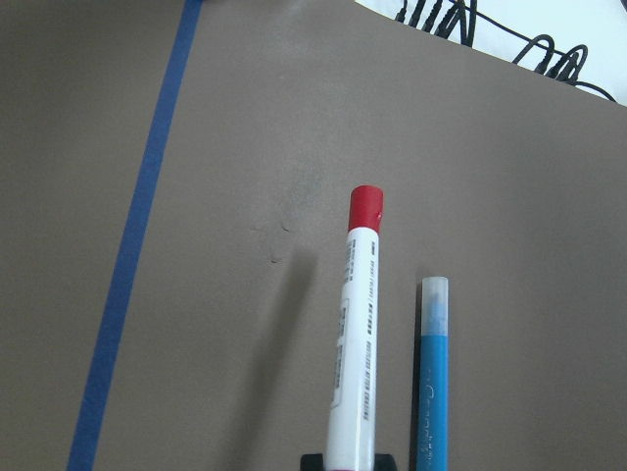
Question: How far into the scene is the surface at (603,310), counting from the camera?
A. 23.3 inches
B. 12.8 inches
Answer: B. 12.8 inches

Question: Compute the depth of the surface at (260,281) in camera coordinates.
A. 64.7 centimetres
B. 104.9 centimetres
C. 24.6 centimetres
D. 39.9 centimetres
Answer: C. 24.6 centimetres

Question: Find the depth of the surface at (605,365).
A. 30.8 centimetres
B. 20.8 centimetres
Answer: A. 30.8 centimetres

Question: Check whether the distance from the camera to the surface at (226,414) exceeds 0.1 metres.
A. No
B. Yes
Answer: B. Yes

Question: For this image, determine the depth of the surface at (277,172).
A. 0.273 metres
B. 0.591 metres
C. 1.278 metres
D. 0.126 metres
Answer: A. 0.273 metres

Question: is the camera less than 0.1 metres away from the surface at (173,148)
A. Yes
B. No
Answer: B. No

